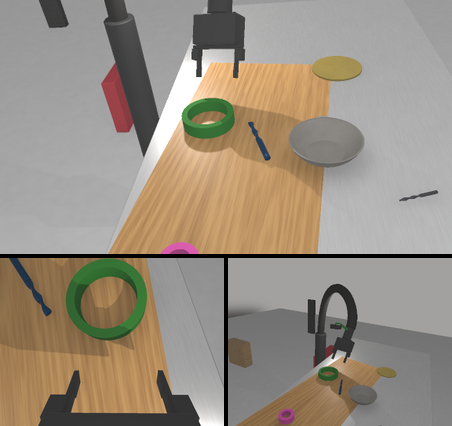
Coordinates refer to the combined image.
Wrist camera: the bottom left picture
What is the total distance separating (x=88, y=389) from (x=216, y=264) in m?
1.203

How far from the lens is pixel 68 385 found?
223 millimetres

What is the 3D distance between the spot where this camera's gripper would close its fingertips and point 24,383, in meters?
0.139

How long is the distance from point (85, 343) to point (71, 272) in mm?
103

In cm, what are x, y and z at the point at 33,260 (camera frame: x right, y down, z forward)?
(-11.4, -11.9, 25.0)

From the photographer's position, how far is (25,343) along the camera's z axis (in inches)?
9.34

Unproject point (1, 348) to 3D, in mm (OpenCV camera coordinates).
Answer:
(-156, 9, 241)

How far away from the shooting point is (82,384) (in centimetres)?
22.0

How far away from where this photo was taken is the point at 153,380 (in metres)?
0.209

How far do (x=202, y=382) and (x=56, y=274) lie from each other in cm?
23.7

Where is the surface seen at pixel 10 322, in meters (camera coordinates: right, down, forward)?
(-0.144, -0.028, 0.244)

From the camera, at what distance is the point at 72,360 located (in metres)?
0.226

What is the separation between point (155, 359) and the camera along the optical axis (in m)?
0.212

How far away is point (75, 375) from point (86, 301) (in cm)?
11.2

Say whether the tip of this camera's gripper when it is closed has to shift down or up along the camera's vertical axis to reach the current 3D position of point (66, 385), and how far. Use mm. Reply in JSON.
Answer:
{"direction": "down", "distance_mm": 21}

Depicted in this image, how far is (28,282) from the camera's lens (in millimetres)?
239

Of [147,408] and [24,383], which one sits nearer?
[147,408]

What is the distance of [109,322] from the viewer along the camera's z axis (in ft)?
0.737

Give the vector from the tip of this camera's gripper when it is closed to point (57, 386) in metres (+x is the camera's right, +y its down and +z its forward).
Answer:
(-0.077, 0.024, 0.052)

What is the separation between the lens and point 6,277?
0.253 meters

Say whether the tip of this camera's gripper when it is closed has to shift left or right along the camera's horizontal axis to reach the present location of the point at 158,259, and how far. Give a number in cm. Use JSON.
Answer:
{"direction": "right", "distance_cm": 5.4}
